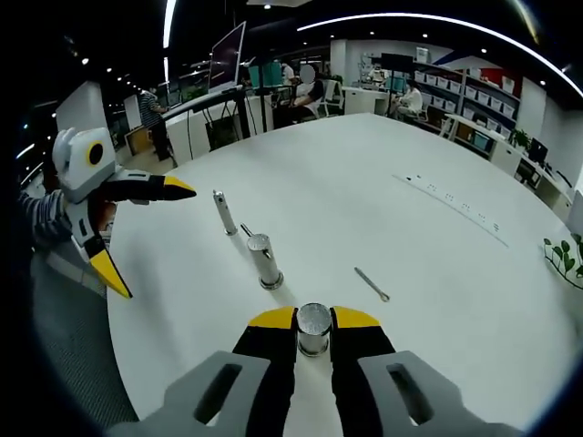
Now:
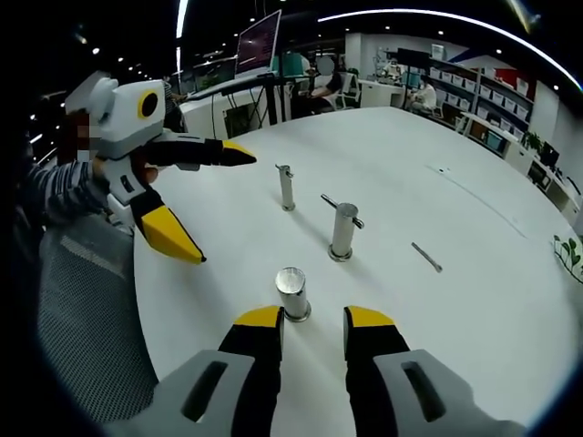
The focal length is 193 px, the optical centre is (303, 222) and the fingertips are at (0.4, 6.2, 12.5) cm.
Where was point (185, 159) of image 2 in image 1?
[134, 196]
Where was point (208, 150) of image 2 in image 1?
[152, 187]
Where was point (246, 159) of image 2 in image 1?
[186, 194]
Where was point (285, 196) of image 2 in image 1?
[225, 221]
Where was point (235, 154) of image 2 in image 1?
[176, 189]
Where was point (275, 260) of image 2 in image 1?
[212, 287]
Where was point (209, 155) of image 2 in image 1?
[154, 191]
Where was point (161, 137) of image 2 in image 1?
[113, 177]
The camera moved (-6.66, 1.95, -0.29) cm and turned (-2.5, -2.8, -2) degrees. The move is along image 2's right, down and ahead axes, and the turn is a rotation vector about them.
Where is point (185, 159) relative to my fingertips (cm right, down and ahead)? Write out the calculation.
Same point in image 1: (134, 196)
Lens distortion: too large to triangulate
Depth ≈ 17.8 cm
Right of the camera ≈ -13.1 cm
Down from the camera ≈ -7.0 cm
From the fingertips = (right, down, depth) - fingertips = (-13.1, -7.0, 17.8) - (0.4, 6.2, 12.5) = (-13.5, -13.2, 5.3) cm
Between the fingers? no
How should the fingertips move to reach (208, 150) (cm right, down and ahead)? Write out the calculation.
Same point in image 1: (152, 187)
Lens distortion: too large to triangulate
Depth ≈ 18.8 cm
Right of the camera ≈ -10.7 cm
Down from the camera ≈ -8.1 cm
From the fingertips = (right, down, depth) - fingertips = (-10.7, -8.1, 18.8) - (0.4, 6.2, 12.5) = (-11.1, -14.3, 6.3) cm
Between the fingers? no
